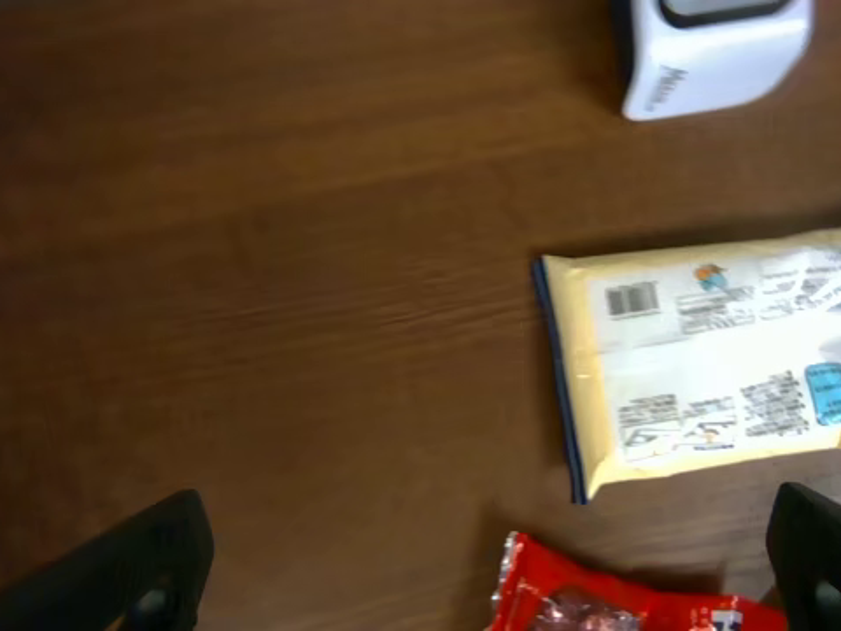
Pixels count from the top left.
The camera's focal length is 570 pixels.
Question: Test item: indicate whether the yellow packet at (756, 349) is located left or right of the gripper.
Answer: right

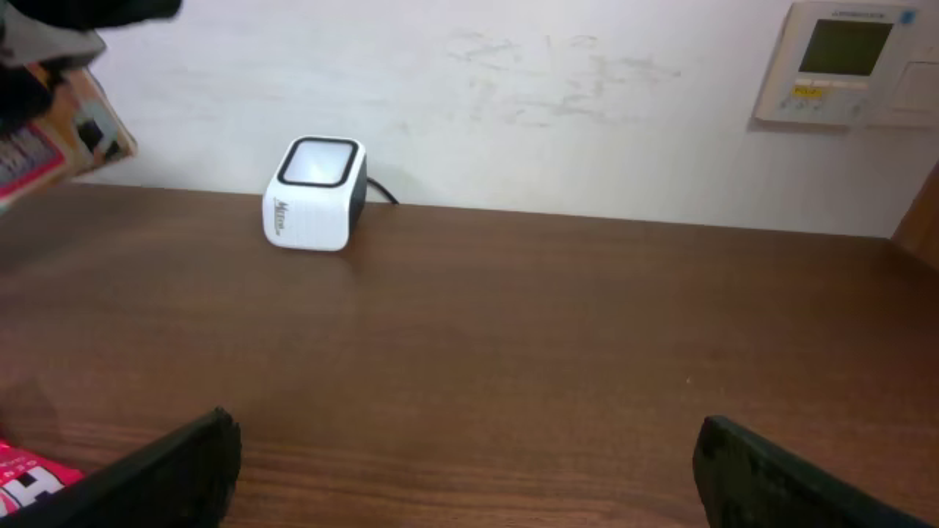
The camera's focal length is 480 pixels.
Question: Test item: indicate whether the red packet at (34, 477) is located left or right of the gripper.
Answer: left

